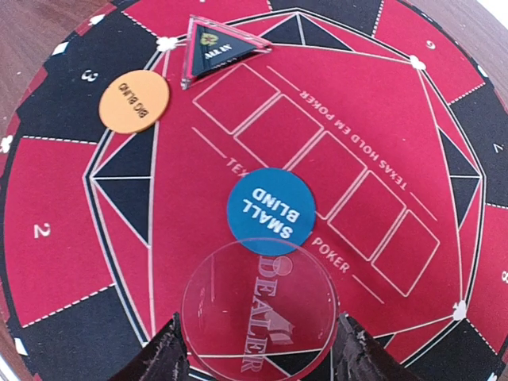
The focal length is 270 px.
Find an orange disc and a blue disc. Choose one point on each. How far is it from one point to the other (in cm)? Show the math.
Orange disc: at (133, 100), depth: about 15.6 cm
Blue disc: at (271, 210), depth: about 14.6 cm
Gap in the image plane: about 11.2 cm
Depth gap = 15.6 - 14.6 = 1.0 cm
Total distance = sqrt(gap in the image plane^2 + depth gap^2) = sqrt(11.2^2 + 1.0^2) = 11.2 cm
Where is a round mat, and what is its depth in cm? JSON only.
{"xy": [48, 230], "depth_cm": 13.5}
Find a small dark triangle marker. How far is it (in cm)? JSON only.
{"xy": [214, 44], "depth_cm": 17.0}
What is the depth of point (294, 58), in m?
0.178
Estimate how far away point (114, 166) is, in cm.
14.9
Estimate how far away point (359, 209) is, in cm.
15.4
